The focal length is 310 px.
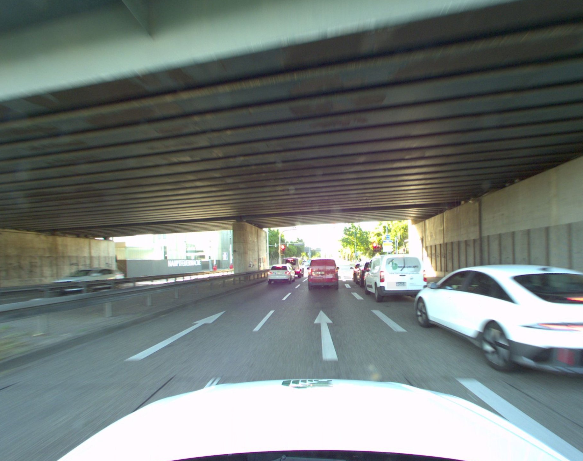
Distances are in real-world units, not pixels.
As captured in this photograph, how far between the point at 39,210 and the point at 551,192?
25900mm

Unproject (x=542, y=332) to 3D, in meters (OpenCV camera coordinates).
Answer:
(3.01, 1.20, 3.48)

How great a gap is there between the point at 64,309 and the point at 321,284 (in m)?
12.5

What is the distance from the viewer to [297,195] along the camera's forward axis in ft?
56.0

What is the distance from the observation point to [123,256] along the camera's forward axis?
1651 inches

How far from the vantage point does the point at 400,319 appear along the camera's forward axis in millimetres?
8039

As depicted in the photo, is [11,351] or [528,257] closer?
[11,351]

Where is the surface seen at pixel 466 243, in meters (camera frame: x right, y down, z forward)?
(10.33, 0.80, 17.85)

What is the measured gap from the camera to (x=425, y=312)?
680 cm

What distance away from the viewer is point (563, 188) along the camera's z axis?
34.5 feet

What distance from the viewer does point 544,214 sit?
1138 centimetres

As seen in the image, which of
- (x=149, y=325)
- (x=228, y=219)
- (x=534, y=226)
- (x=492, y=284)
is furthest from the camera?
(x=228, y=219)

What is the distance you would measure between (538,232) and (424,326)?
27.1 ft

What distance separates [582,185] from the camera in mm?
9694

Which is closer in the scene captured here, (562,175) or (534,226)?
(562,175)

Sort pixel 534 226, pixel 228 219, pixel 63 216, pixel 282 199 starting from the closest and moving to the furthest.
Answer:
pixel 534 226 → pixel 282 199 → pixel 63 216 → pixel 228 219

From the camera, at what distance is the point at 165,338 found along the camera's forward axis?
252 inches

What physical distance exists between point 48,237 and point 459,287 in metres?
35.8

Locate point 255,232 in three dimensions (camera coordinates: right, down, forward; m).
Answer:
(-3.28, 0.28, 28.59)

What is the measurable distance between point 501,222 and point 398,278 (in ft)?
23.3

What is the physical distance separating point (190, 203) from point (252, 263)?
371 inches

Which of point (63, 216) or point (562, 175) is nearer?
point (562, 175)

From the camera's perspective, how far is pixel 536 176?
11.9m
